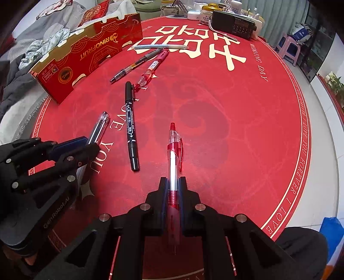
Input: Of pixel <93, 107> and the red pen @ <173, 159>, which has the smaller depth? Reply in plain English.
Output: The red pen @ <173, 159> is closer to the camera.
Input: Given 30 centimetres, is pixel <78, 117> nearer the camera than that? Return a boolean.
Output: True
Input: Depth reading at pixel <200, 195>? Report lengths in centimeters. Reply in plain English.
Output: 12.3 centimetres from the camera.
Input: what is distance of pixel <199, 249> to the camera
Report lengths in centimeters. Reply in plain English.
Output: Close to 10.0 centimetres.
